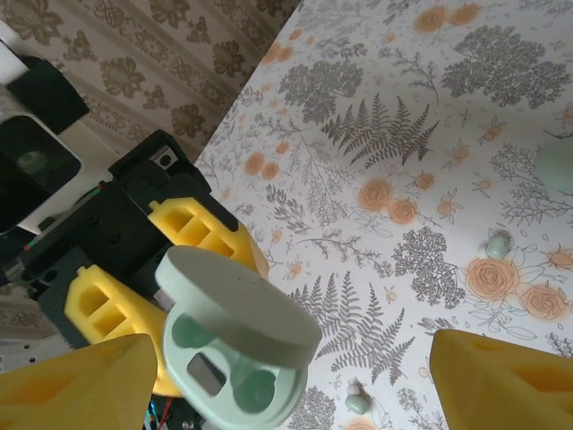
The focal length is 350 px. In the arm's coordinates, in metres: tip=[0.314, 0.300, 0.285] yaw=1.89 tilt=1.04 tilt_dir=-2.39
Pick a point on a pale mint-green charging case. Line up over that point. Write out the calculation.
Pale mint-green charging case: pixel (239, 342)
Spot straight below the gripper: (293, 348)
Error right in the picture ≈ -0.009 m
Error up in the picture ≈ 0.001 m
Picture right, in the arm's axes = (cos(yaw), sin(yaw)) = (cos(1.89), sin(1.89)) = (-0.314, 0.949)
Picture up, in the arm's axes = (-sin(yaw), cos(yaw)) = (-0.949, -0.314)
Move = error right × picture right + error up × picture up = -0.009 × (-0.314, 0.949) + 0.001 × (-0.949, -0.314) = (0.002, -0.009) m
Target = tip + move = (0.314, 0.300) + (0.002, -0.009) = (0.316, 0.291) m
Length of the move = √(0.002² + (-0.009)²) = 0.009 m
Lined up before the move (within 0.02 m)? 0.009 < 0.02, so yes
